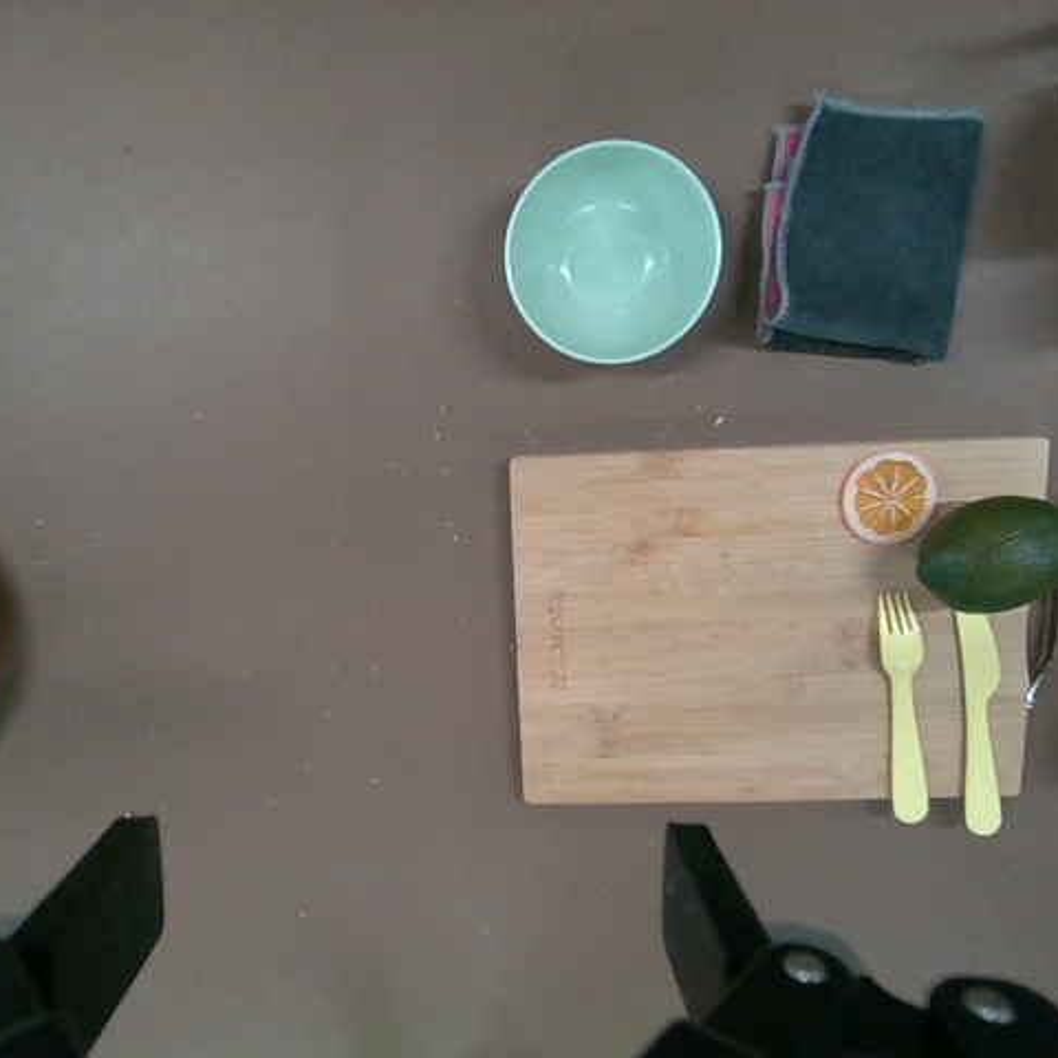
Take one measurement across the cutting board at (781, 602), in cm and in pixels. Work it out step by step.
Real span ≈ 23.5 cm
Opposite edges: (778, 448), (786, 798)
Span in the image = √((786 - 778)² + (798 - 448)²) = 350 px
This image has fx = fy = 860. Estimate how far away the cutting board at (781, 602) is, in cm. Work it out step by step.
Depth = focal length × real span / span in the image = 860 × 23.5 / 350 = 57.7 cm
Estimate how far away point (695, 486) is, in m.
0.533
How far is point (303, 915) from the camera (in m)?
0.632
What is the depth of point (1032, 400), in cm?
52.3
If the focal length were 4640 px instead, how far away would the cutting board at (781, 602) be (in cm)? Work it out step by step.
Depth = focal length × real span / span in the image = 4640 × 23.5 / 350 = 311.5 cm
